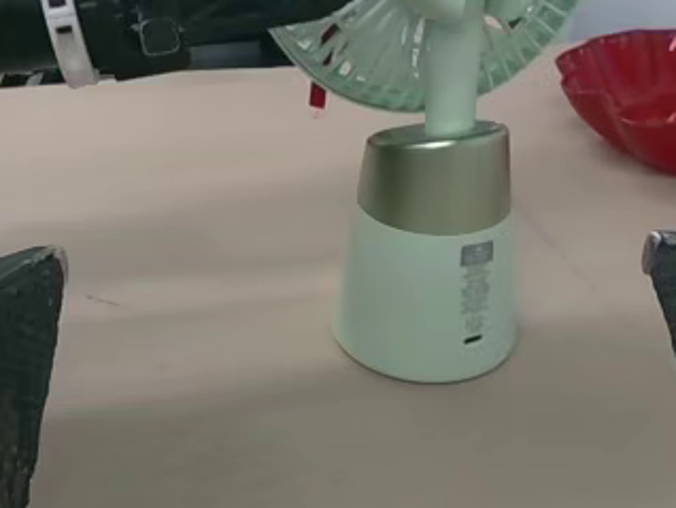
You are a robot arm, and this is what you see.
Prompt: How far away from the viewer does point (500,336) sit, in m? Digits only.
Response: 0.356

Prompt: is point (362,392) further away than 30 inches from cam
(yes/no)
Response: No.

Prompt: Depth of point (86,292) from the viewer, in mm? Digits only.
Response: 400

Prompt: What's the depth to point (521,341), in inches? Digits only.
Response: 15.1

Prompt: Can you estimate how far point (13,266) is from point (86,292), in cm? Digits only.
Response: 32.5

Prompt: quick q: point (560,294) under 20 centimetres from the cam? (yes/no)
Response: No.

